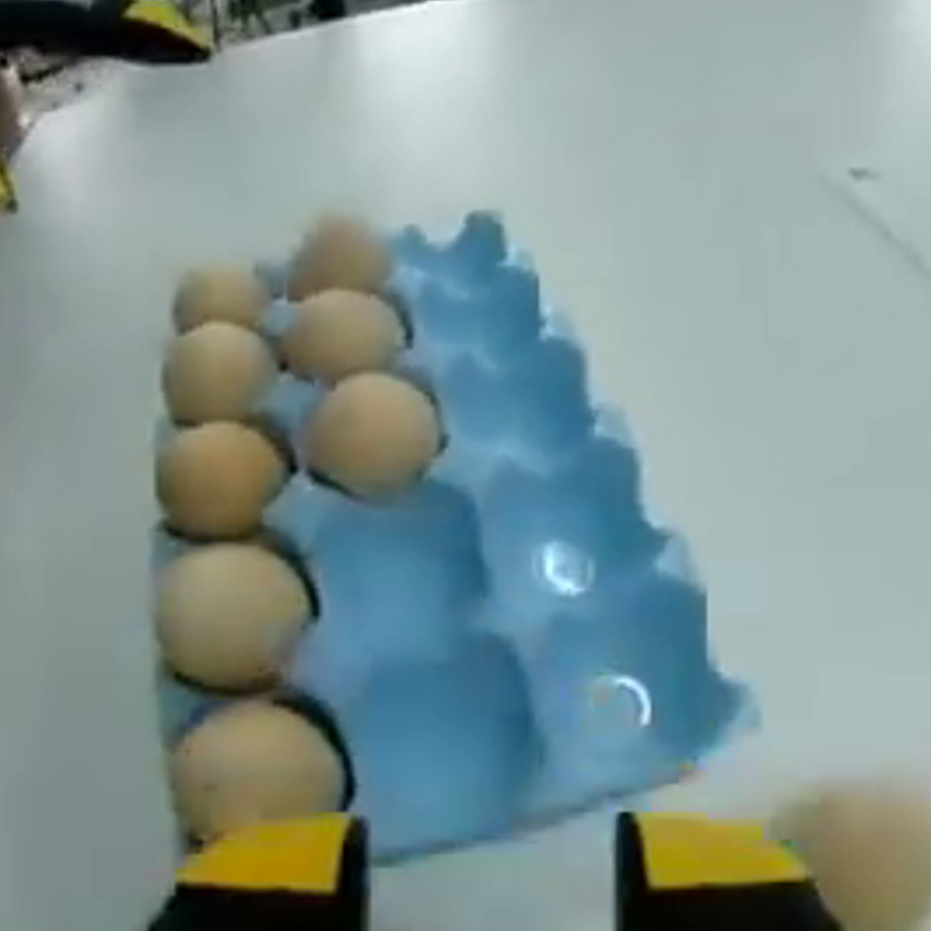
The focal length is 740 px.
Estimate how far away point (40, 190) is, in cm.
48.7
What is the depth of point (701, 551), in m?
0.23
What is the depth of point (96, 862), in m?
0.17
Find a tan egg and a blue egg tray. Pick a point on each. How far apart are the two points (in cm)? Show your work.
Tan egg: at (369, 432), depth ≈ 20.0 cm
Blue egg tray: at (502, 656), depth ≈ 17.7 cm
Offset in the image plane ≈ 6.6 cm
Depth offset = 20.0 − 17.7 = 2.3 cm
Straight-line distance = √(offset in the image plane² + depth offset²) = √(6.6² + 2.3²) = 7.0 cm
